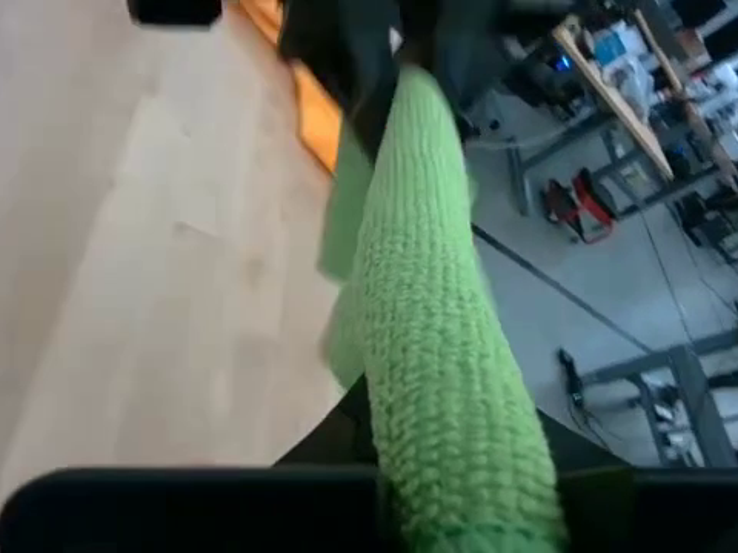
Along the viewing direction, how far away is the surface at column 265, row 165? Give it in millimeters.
About 431 mm from the camera.
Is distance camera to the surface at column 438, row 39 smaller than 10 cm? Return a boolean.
false
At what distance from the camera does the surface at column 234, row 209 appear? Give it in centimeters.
The camera is 38.7 cm from the surface at column 234, row 209.
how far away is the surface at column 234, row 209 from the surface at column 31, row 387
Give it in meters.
I get 0.189 m.
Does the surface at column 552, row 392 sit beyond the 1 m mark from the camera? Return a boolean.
true
